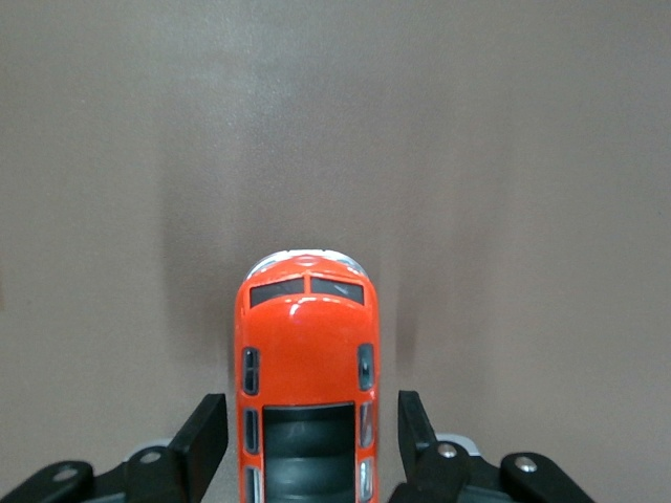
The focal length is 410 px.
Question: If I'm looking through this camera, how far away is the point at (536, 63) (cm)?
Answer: 17.3 cm.

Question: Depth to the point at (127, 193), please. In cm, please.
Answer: 16.0 cm.

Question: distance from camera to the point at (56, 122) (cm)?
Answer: 15.6 cm.

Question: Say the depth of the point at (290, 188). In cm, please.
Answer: 16.6 cm.

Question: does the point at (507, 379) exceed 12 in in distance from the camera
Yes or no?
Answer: No.

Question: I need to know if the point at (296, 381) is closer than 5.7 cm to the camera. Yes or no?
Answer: No.

